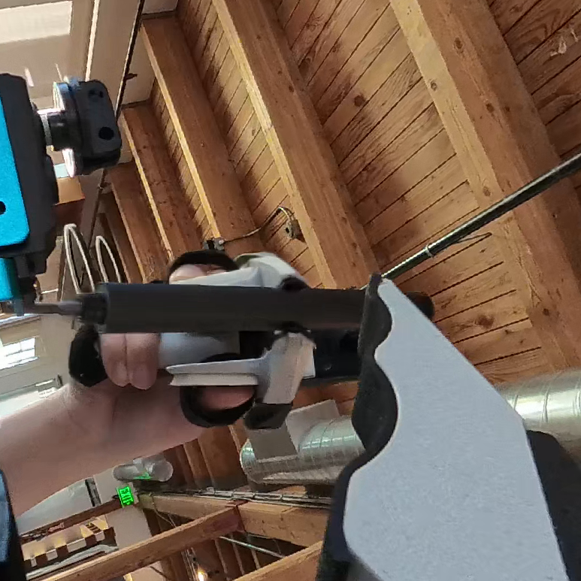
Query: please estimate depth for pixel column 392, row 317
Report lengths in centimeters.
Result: Roughly 11.9 cm from the viewpoint.
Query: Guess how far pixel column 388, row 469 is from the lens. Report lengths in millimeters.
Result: 84 mm.
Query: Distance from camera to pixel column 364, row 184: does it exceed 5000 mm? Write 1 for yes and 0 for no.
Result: 0
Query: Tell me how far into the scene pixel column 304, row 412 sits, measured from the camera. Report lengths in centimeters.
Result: I'd estimate 350.7 cm.
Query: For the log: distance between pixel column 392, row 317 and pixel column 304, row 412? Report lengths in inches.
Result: ~136.3 in
